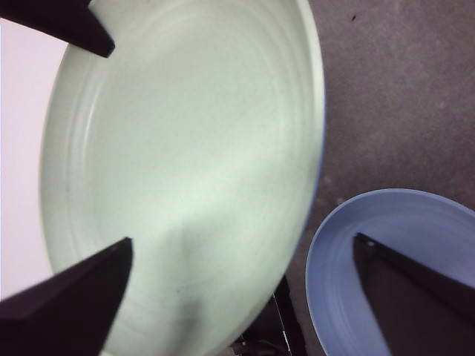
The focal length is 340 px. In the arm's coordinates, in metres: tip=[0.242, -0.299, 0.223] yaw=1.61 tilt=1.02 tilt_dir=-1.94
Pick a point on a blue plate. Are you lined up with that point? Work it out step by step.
Blue plate: pixel (423, 225)
Spot straight below the gripper: (247, 245)
Error right in the picture ~ -0.037 m, ignoring height (the point only appears right of the landing spot because of the viewpoint)
Error up in the picture ~ -0.015 m, ignoring height (the point only appears above the landing spot because of the viewpoint)
Picture right, in the arm's axes = (cos(yaw), sin(yaw)) = (cos(1.61), sin(1.61)) = (-0.039, 0.999)
Picture up, in the arm's axes = (-sin(yaw), cos(yaw)) = (-0.999, -0.039)
Move = error right * picture right + error up * picture up = -0.037 * (-0.039, 0.999) + (-0.015) * (-0.999, -0.039) = (0.016, -0.036) m
New position = tip + move = (0.242, -0.299) + (0.016, -0.036) = (0.258, -0.335) m
Length of the move = sqrt(0.016**2 + (-0.036)**2) = 0.039 m
Lined up (within 0.02 m)? 0.039 >= 0.02, so no
